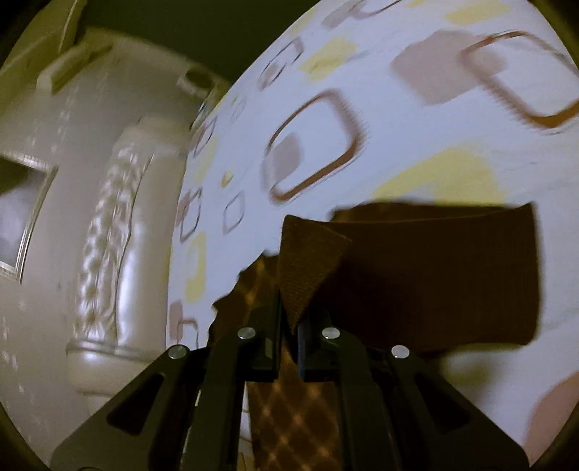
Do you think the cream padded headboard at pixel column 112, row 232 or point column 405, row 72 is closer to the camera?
point column 405, row 72
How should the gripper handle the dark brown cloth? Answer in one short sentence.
Pinch a raised fold firmly and lift it slowly so the fabric doesn't slip or drag the sheet beneath.
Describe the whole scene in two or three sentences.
A black gripper reaches in from the bottom of the view over a dark brown cloth, part of which is bunched up at its tips. The cloth lies on a pale sheet with a geometric print. On the left is a cream padded surface with a repeating pattern, tilted in the camera's view.
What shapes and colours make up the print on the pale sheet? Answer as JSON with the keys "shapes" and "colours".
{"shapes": ["rounded squares", "square outlines"], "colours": ["brown", "mauve", "yellow"]}
